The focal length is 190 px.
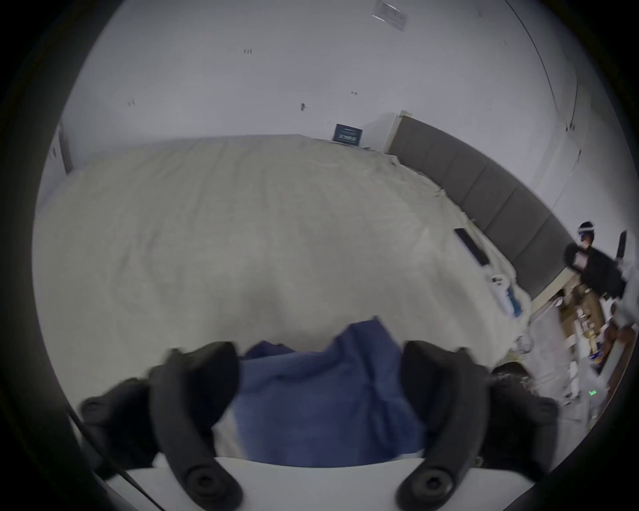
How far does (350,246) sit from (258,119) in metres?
0.91

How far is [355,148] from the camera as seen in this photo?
94.5cm

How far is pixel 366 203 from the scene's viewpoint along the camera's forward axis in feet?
1.65

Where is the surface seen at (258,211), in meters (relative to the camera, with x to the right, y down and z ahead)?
(-0.128, -0.093, 0.374)

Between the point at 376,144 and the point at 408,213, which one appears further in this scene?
the point at 376,144

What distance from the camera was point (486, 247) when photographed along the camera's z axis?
50.5cm

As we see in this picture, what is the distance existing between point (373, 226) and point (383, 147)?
1003 mm

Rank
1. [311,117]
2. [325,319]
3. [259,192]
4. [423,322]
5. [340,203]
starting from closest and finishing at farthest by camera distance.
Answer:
[325,319] → [423,322] → [259,192] → [340,203] → [311,117]

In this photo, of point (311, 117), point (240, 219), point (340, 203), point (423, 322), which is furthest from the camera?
point (311, 117)

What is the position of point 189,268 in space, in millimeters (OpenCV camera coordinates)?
(-203, 20, 249)

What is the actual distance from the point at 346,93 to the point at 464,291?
1.10m

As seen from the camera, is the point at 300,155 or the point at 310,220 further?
the point at 300,155

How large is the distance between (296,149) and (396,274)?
0.65 metres

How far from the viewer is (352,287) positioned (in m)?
0.31

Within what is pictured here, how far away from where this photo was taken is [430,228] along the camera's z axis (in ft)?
1.65

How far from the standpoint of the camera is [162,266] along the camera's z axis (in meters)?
0.23

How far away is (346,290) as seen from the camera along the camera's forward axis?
0.30 m

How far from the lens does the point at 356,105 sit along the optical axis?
0.86 meters

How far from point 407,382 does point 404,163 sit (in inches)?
43.93

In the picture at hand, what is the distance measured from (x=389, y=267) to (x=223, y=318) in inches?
12.06

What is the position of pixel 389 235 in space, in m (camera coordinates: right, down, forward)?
(0.165, -0.050, 0.430)

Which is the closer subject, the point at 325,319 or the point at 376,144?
the point at 325,319

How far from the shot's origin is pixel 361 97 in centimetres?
82.7
